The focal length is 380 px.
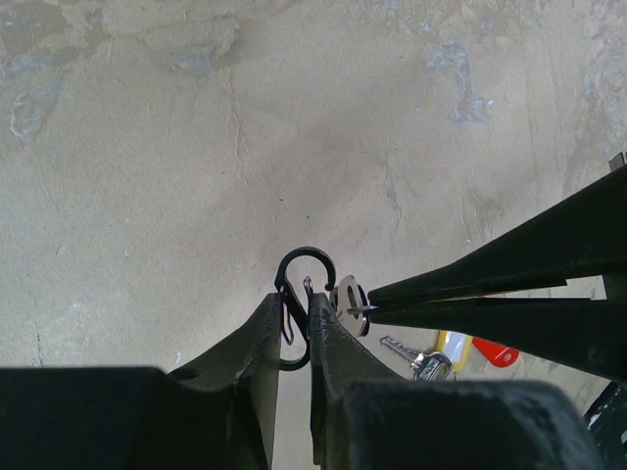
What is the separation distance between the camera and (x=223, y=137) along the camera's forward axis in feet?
0.66

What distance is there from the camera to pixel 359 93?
22.5 centimetres

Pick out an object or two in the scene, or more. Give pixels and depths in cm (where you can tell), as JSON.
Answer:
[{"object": "key", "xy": [345, 297], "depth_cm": 14.5}, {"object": "black keyring", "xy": [305, 251]}]

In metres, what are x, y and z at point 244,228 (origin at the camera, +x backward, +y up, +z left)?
(-0.206, 0.005, 0.040)

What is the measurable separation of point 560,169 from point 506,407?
0.30 meters

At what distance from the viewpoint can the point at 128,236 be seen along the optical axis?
0.616ft

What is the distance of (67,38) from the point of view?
0.580 feet

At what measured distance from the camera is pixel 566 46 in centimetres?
27.8

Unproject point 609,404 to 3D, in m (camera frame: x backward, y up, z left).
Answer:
(-0.299, -0.132, -0.231)

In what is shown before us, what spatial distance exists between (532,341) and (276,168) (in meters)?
0.16

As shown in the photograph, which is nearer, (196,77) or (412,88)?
(196,77)

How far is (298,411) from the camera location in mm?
218

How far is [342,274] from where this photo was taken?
224mm

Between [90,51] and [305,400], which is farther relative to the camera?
[305,400]

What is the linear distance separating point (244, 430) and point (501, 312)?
6.8 cm

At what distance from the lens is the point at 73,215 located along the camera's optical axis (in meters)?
0.18

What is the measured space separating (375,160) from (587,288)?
20.2 cm

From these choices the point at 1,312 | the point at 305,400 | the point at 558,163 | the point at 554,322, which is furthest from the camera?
the point at 558,163
